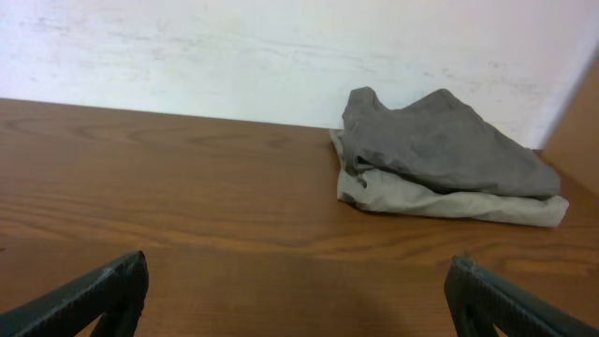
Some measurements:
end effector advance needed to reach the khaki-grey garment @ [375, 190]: 25 cm.
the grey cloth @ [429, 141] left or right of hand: Right.
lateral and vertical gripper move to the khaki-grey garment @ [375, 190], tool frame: Right by 9 cm, down by 10 cm.
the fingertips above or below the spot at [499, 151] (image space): Below.
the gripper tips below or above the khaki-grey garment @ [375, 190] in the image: Below.
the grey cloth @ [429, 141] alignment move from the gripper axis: Right by 19 cm, down by 8 cm.
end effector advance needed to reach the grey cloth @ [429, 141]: 35 cm.
